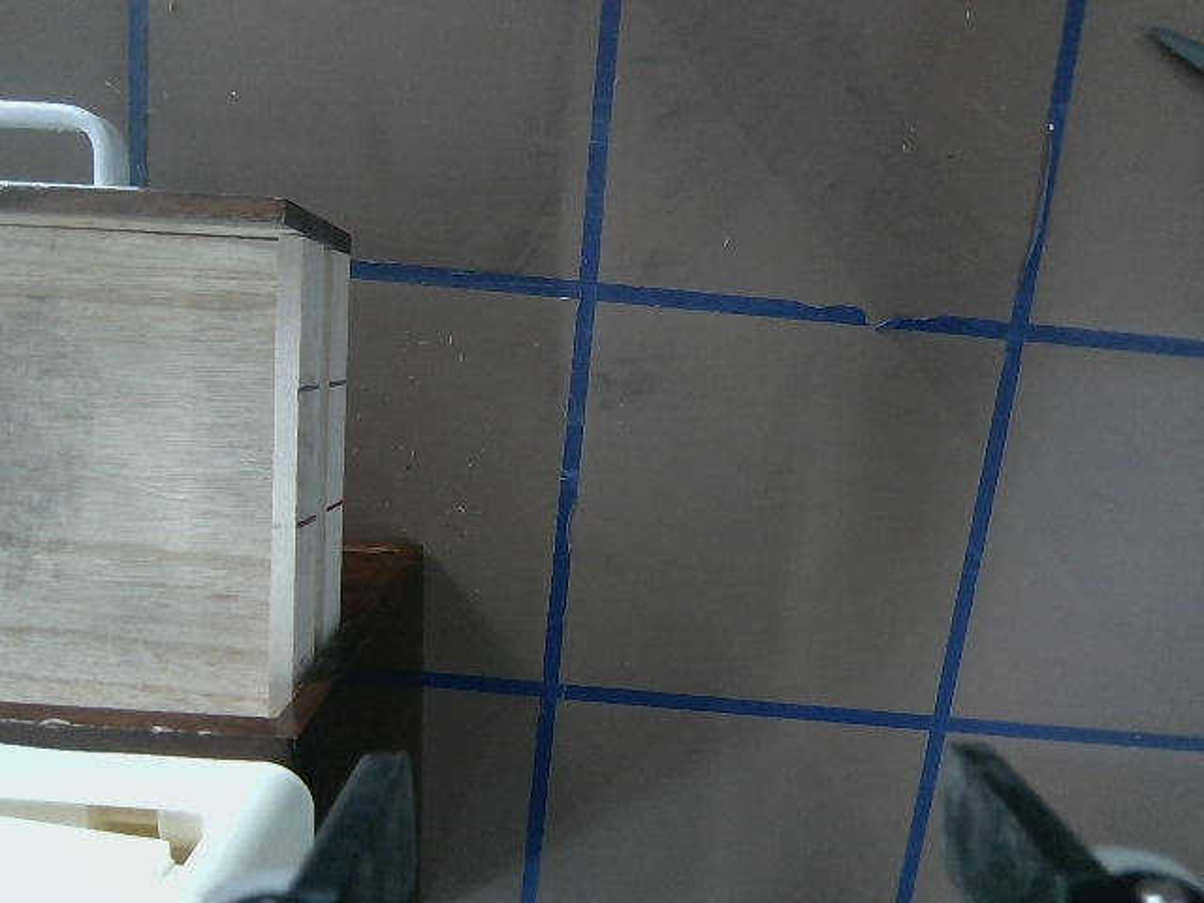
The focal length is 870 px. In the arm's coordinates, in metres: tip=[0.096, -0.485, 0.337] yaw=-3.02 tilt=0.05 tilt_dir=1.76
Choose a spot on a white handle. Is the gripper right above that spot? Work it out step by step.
White handle: at (19, 113)
Going straight down, the gripper lands at: (629, 466)
Gap right in the picture ≈ -0.226 m
Gap up in the picture ≈ 0.165 m
Picture right, in the arm's axes = (cos(yaw), sin(yaw)) = (cos(-3.02), sin(-3.02)) = (-0.993, -0.121)
Picture up, in the arm's axes = (-sin(yaw), cos(yaw)) = (0.121, -0.993)
Move = gap right × picture right + gap up × picture up = -0.226 × (-0.993, -0.121) + 0.165 × (0.121, -0.993) = (0.244, -0.136) m
New position = tip + move = (0.096, -0.485) + (0.244, -0.136) = (0.340, -0.621) m
Distance to move = √(0.244² + (-0.136)²) = 0.279 m
Lined up (within 0.02 m)? 0.279 ≥ 0.02, so no
